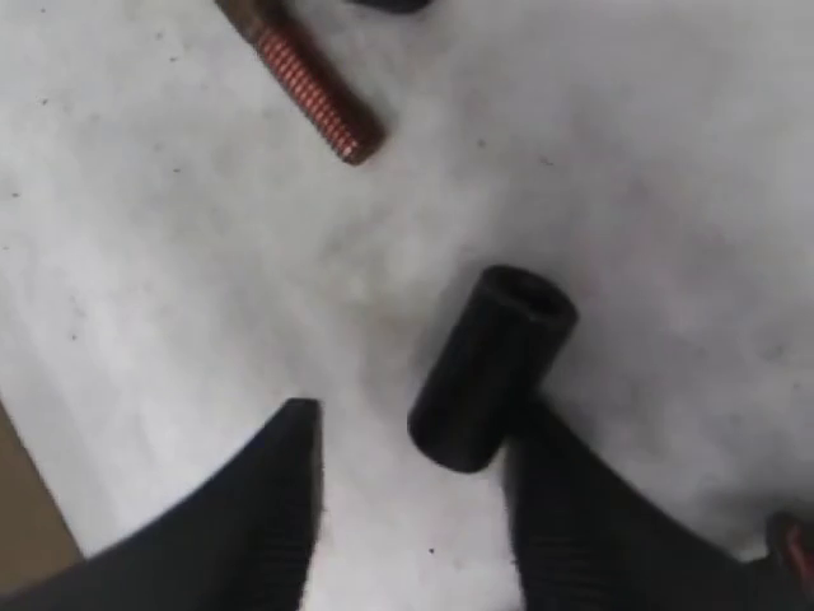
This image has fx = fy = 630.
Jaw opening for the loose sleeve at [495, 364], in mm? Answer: ~16 mm
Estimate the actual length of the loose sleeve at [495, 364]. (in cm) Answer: ~3.6 cm
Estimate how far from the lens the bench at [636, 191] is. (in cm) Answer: ~9.7 cm
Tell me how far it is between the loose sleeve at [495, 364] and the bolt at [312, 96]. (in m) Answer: ~0.055 m
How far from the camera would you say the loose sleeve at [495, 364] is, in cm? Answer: ~9.8 cm
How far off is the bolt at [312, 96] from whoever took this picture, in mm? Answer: ~109 mm
